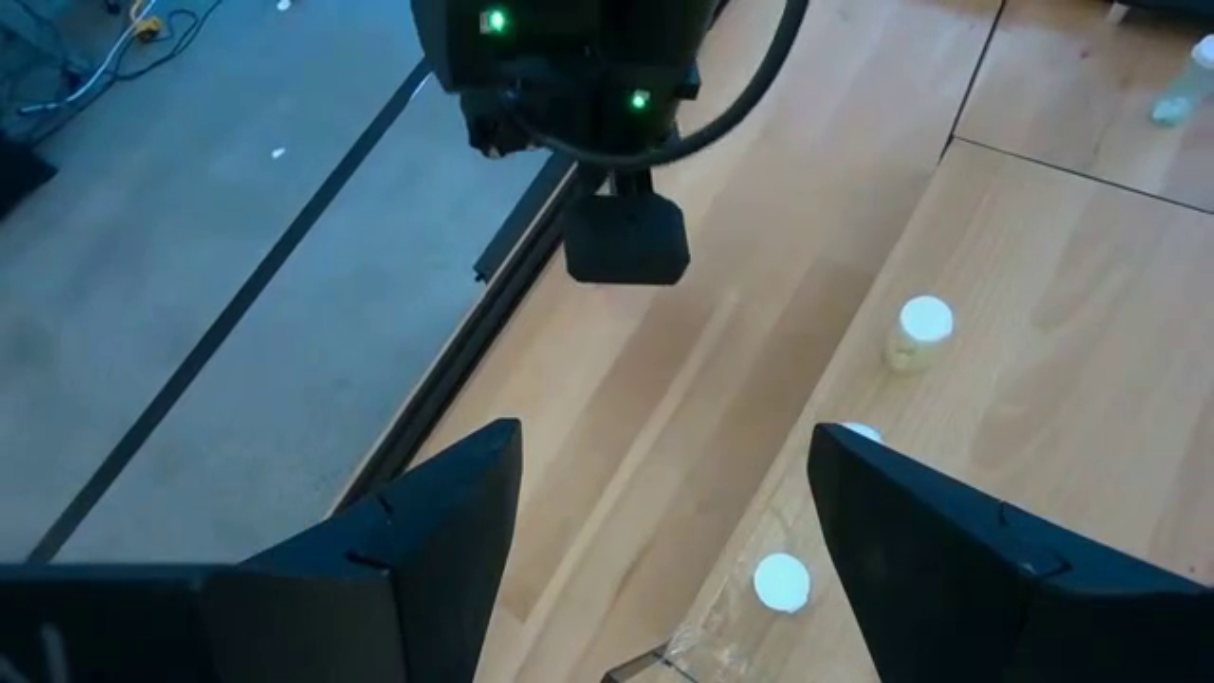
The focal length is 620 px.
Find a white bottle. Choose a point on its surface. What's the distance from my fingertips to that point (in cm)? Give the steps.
Where the fingertips would meet: pixel (669, 454), depth ≈ 11.0 cm
White bottle: pixel (920, 332), depth ≈ 32.9 cm
Ahead = object depth − fingertip depth = 32.9 − 11.0 = 21.9 cm
Right of the fingertips ≈ 15.6 cm
Down from the fingertips ≈ -2.7 cm
Straight-line distance = √(ahead² + right² + down²) = √(21.9² + 15.6² + (-2.7)²) = 27.0 cm
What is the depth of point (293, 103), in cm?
194.8
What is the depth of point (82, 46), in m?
2.285
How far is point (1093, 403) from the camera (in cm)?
35.4
